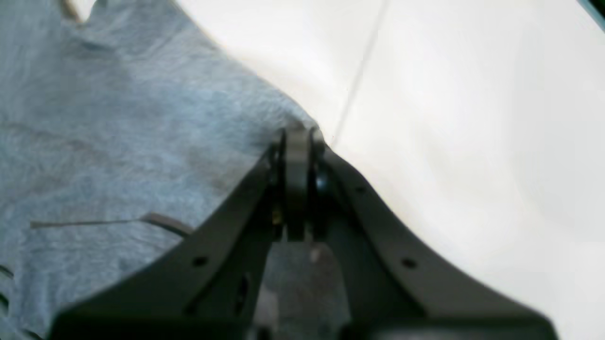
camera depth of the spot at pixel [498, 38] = 6.7 in
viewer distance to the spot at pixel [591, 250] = 6.6 in
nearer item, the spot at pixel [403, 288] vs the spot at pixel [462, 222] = the spot at pixel [403, 288]
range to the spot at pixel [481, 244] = 6.9 in
